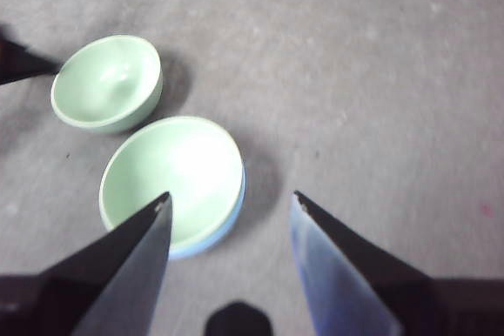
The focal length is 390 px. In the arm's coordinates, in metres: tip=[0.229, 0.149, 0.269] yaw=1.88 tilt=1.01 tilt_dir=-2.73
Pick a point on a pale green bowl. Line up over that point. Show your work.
Pale green bowl: pixel (106, 88)
Spot straight below the gripper: (277, 331)
Offset right in the picture ~ -0.206 m
Offset up in the picture ~ 0.289 m
Picture right, in the arm's axes = (cos(yaw), sin(yaw)) = (cos(1.88), sin(1.88)) = (-0.304, 0.953)
Picture up, in the arm's axes = (-sin(yaw), cos(yaw)) = (-0.953, -0.304)
Move = offset right * picture right + offset up * picture up = -0.206 * (-0.304, 0.953) + 0.289 * (-0.953, -0.304) = (-0.213, -0.284) m
Goal = tip + move = (0.229, 0.149) + (-0.213, -0.284) = (0.016, -0.135) m
Length of the move = sqrt((-0.213)**2 + (-0.284)**2) = 0.355 m
Lined up before moving (within 0.02 m)? 0.355 >= 0.02, so no
